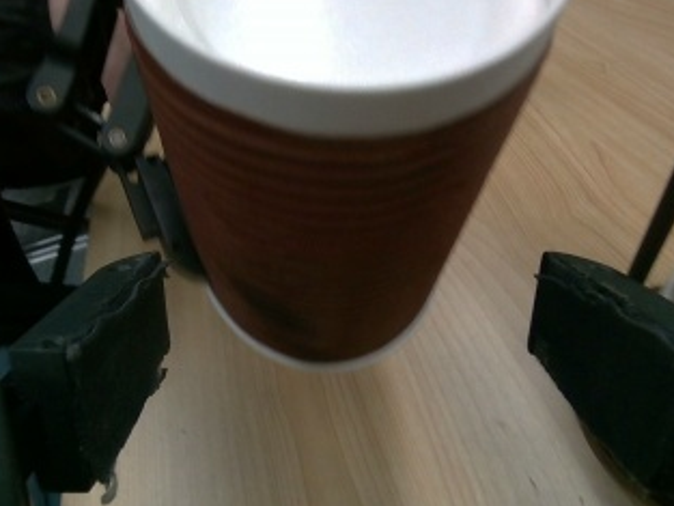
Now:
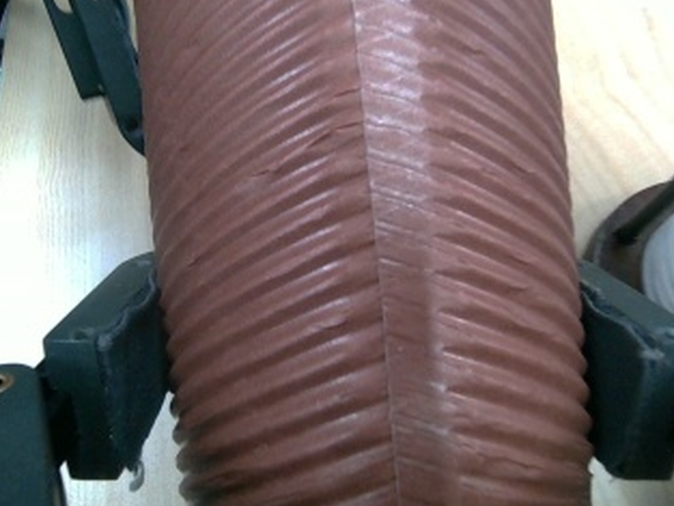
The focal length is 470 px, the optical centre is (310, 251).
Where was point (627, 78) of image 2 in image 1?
[589, 204]
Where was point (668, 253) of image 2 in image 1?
hidden
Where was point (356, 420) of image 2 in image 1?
out of view
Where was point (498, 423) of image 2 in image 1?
out of view
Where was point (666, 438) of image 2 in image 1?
on the gripper
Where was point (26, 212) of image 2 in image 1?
hidden
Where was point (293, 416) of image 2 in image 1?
out of view
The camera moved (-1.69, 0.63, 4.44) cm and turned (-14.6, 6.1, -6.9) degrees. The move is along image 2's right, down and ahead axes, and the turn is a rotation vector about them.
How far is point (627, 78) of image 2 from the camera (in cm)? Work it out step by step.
Same point in image 1: (589, 204)
Lens distortion: small
Without the rotation = (589, 204) rotated by (14.6, -6.1, 6.9) degrees = (547, 115)
Shift in x = 547 − 627 = -80 px
Pixels from centre = 547 − 310 = 237 px
Depth = (focal length × move right − pixels from centre × move ahead) ÷ shift = (470 × (-1.69) − 237 × 4.44) ÷ (-80) = (-794.3 − 1052.28) ÷ (-80) = -1846.58 ÷ (-80) = 23.1 cm
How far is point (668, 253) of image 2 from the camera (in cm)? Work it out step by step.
Same point in image 1: hidden, so can't triangulate
Depth by eye ≈ 15.8 cm
